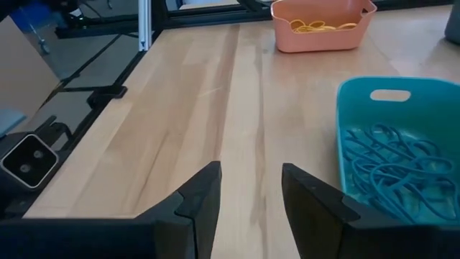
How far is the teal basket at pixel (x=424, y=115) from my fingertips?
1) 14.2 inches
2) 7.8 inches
2)
